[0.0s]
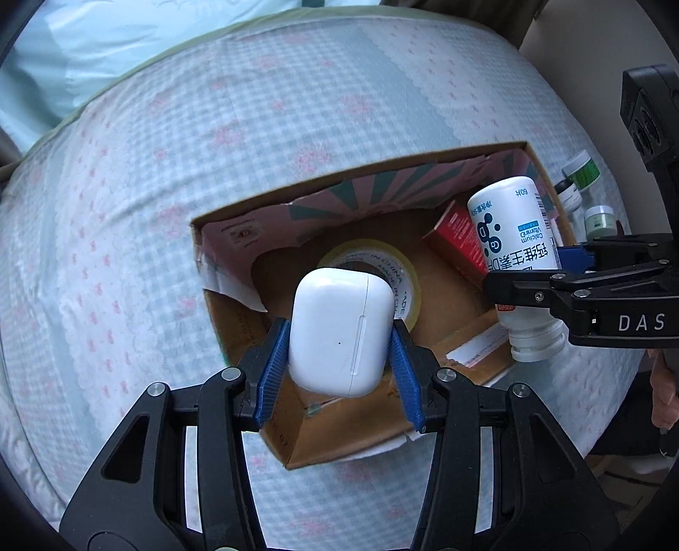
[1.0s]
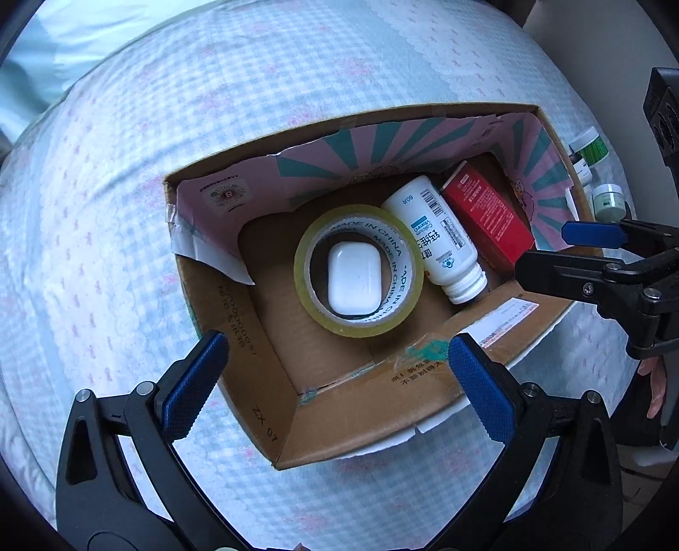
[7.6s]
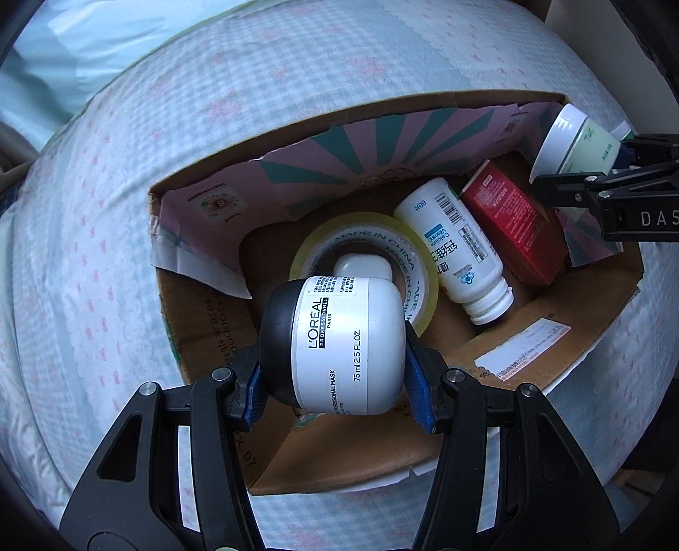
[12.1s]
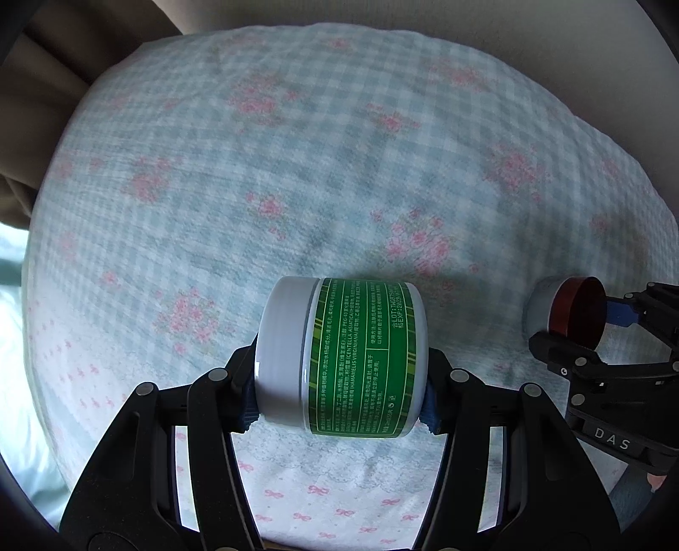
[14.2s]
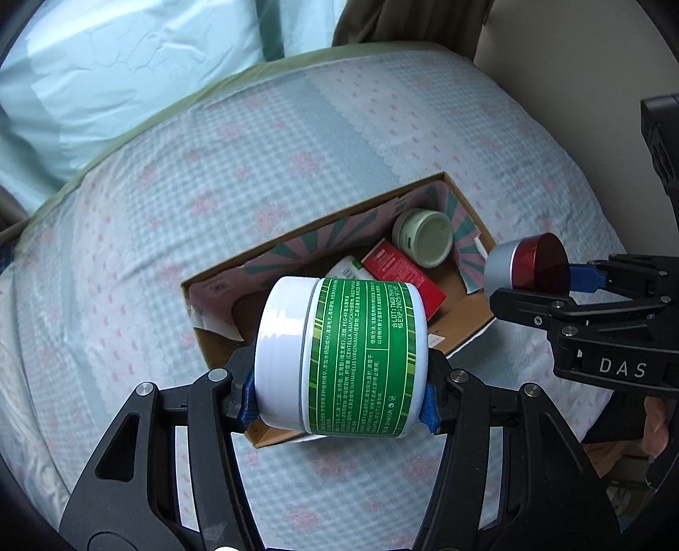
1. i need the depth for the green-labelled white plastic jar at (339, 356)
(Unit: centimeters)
7.4
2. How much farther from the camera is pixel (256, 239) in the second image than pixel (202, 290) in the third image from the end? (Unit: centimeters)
7.2
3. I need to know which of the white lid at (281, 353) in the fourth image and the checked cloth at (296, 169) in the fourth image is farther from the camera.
checked cloth
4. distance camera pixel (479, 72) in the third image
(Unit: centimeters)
23.4
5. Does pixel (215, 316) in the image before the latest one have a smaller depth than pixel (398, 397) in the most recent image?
no
